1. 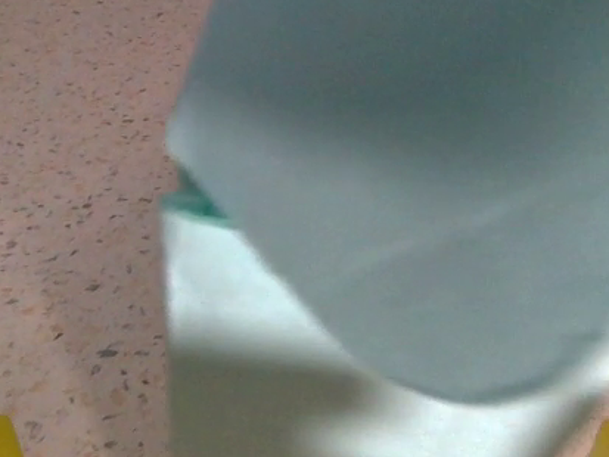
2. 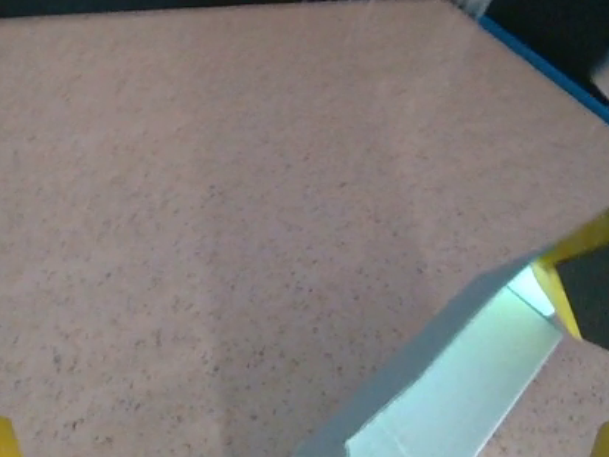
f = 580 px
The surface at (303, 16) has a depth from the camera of 66.6 cm.
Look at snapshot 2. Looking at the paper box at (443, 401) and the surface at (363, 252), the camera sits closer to the paper box at (443, 401).
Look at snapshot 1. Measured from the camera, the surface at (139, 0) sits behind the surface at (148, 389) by 20.2 cm.
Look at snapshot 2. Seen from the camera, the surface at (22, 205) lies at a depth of 37.0 cm.
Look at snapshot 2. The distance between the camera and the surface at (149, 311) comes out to 33.9 cm.
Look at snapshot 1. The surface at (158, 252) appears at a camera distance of 19.1 cm.
